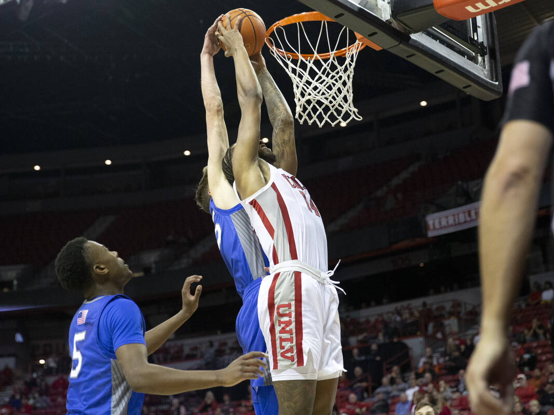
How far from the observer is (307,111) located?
5099mm

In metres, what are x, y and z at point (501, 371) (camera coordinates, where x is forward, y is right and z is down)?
(1.24, 0.44, 0.32)

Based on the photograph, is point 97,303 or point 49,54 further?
point 49,54

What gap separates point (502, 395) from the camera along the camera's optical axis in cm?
124

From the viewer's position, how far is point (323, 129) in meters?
20.7

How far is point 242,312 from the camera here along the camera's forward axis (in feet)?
10.4

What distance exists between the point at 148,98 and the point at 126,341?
1731cm

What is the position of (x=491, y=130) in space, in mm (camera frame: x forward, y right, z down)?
(17839, 5964, -2130)

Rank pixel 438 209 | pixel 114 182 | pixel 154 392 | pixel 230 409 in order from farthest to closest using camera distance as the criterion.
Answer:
pixel 114 182, pixel 438 209, pixel 230 409, pixel 154 392

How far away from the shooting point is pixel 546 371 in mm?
10277

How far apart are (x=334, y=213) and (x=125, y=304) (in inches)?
630

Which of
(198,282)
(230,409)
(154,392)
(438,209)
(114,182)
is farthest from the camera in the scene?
(114,182)

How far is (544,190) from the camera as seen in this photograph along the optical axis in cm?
1419

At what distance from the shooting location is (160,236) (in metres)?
20.5

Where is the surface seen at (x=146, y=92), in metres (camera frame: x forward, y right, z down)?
(18.89, -3.86, -3.40)

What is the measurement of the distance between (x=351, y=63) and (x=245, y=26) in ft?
6.64

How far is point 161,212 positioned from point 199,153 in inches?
99.3

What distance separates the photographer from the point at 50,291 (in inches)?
745

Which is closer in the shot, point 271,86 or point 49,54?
point 271,86

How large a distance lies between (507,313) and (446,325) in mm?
13738

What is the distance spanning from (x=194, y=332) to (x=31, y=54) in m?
9.65

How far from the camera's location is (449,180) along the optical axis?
16739 millimetres

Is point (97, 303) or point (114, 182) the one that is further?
point (114, 182)
